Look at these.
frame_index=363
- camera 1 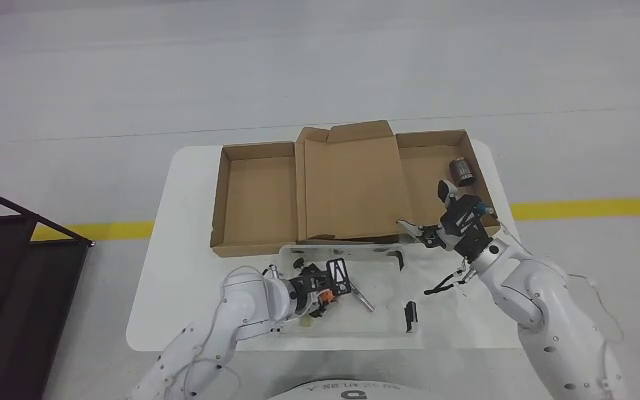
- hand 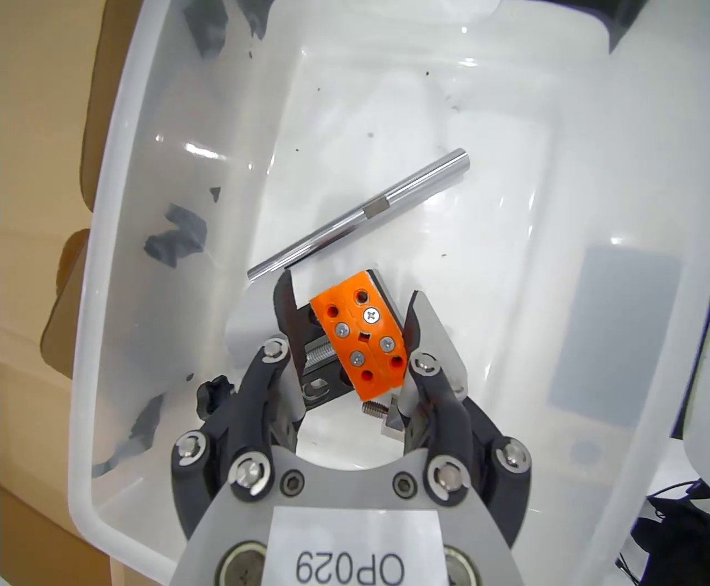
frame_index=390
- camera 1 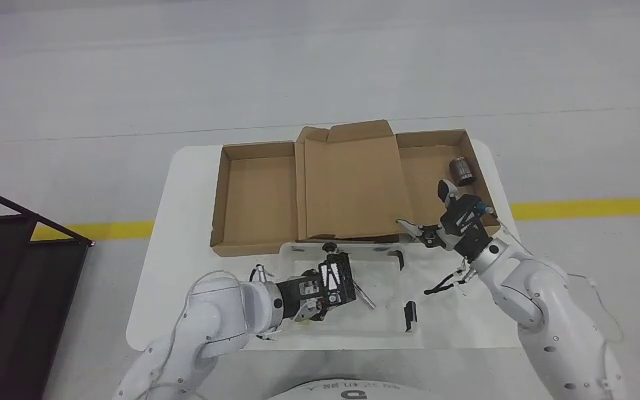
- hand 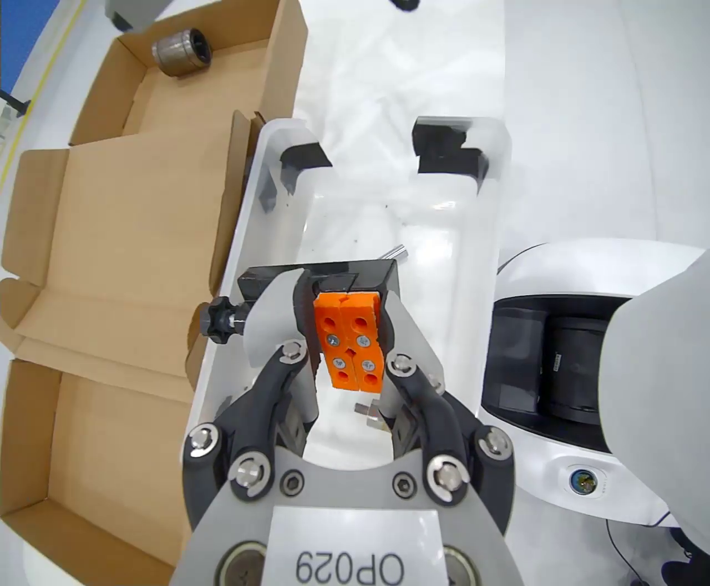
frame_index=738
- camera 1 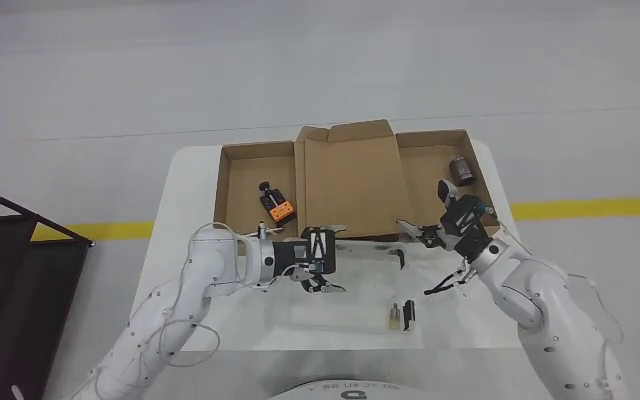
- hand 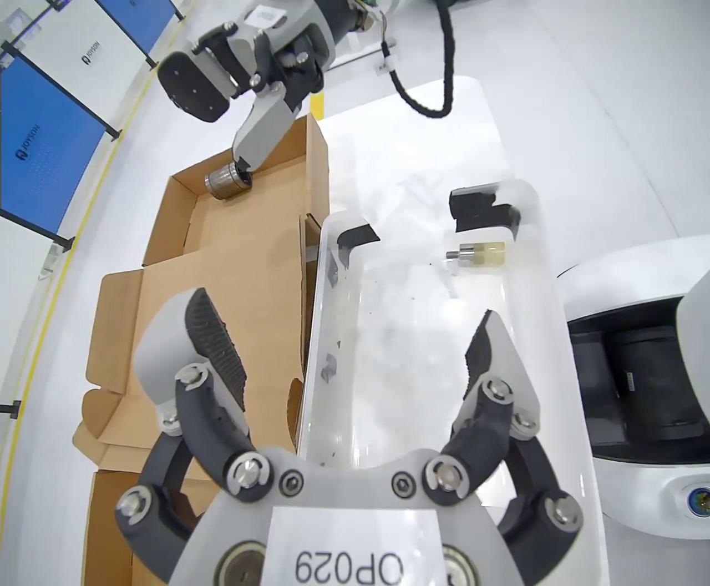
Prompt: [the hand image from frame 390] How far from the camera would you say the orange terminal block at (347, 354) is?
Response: I'd estimate 134 mm.

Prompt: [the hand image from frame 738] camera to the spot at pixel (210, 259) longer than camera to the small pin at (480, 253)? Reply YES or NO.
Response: YES.

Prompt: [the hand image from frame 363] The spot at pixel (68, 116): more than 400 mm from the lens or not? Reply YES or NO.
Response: NO.

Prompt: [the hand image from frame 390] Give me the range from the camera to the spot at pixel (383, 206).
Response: Close to 293 mm.

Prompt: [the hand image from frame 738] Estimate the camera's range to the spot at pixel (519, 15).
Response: Somewhere near 1370 mm.

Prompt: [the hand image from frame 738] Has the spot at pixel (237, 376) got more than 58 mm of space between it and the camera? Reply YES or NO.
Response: YES.

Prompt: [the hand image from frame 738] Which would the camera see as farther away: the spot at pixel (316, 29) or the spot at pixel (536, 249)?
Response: The spot at pixel (536, 249), I'd say.

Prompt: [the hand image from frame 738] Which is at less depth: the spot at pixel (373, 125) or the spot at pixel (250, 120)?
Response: The spot at pixel (250, 120) is closest.

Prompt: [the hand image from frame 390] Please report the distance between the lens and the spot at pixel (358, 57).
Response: The spot at pixel (358, 57) sits about 336 mm away.

